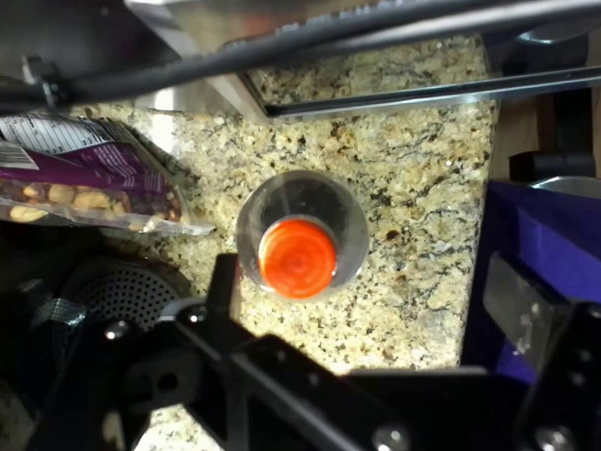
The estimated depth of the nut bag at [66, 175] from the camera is 28.2 centimeters.
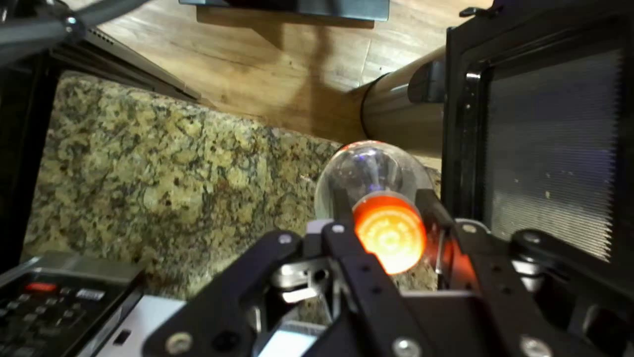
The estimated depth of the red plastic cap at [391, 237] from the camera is 15.0 centimeters.
